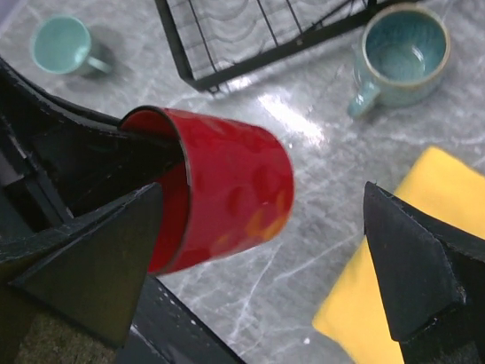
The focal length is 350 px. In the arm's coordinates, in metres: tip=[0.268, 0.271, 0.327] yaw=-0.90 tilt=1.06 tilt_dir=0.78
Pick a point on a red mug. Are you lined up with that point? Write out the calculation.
Red mug: at (229, 195)
Going straight down, the gripper lands at: (284, 197)
Offset right in the picture ~ -0.020 m
Offset up in the picture ~ -0.001 m
Picture right, in the arm's axes = (cos(yaw), sin(yaw)) = (cos(-0.90), sin(-0.90)) = (0.622, -0.783)
Picture up, in the arm's axes = (-sin(yaw), cos(yaw)) = (0.783, 0.622)
Move = offset right * picture right + offset up * picture up = -0.020 * (0.622, -0.783) + (-0.001) * (0.783, 0.622) = (-0.013, 0.015) m
Target = tip + move = (0.268, 0.271) + (-0.013, 0.015) = (0.255, 0.286) m
Length of the move = sqrt((-0.013)**2 + 0.015**2) = 0.01985 m
Lined up (within 0.02 m)? 0.01985 < 0.02, so yes
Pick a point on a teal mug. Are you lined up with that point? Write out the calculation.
Teal mug: at (402, 52)
Going straight down, the gripper lands at: (284, 197)
Offset right in the picture ~ 0.114 m
Offset up in the picture ~ 0.193 m
Picture right, in the arm's axes = (cos(yaw), sin(yaw)) = (cos(-0.90), sin(-0.90)) = (0.622, -0.783)
Picture up, in the arm's axes = (-sin(yaw), cos(yaw)) = (0.783, 0.622)
Move = offset right * picture right + offset up * picture up = 0.114 * (0.622, -0.783) + 0.193 * (0.783, 0.622) = (0.222, 0.031) m
Target = tip + move = (0.268, 0.271) + (0.222, 0.031) = (0.490, 0.302) m
Length of the move = sqrt(0.222**2 + 0.031**2) = 0.224 m
Lined up (within 0.02 m)? 0.224 >= 0.02, so no
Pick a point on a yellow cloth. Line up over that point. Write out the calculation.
Yellow cloth: at (440, 185)
Going straight down, the gripper lands at: (284, 197)
Offset right in the picture ~ 0.140 m
Offset up in the picture ~ 0.020 m
Picture right, in the arm's axes = (cos(yaw), sin(yaw)) = (cos(-0.90), sin(-0.90)) = (0.622, -0.783)
Picture up, in the arm's axes = (-sin(yaw), cos(yaw)) = (0.783, 0.622)
Move = offset right * picture right + offset up * picture up = 0.140 * (0.622, -0.783) + 0.020 * (0.783, 0.622) = (0.103, -0.097) m
Target = tip + move = (0.268, 0.271) + (0.103, -0.097) = (0.371, 0.174) m
Length of the move = sqrt(0.103**2 + (-0.097)**2) = 0.141 m
Lined up to begin with (within 0.02 m)? 0.141 >= 0.02, so no
